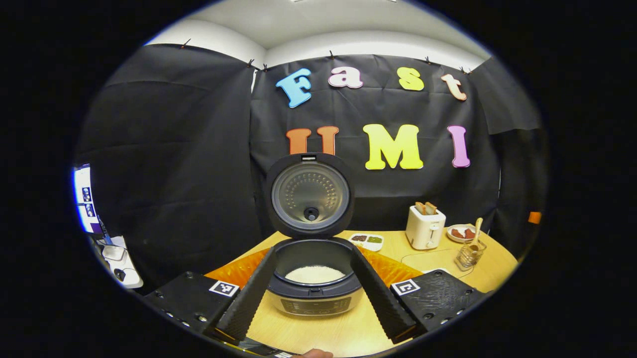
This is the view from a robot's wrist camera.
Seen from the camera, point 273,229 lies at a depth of 99.9 centimetres.
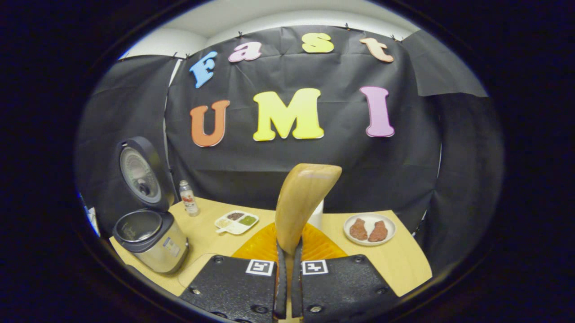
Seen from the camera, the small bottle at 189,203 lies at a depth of 51.1 centimetres.
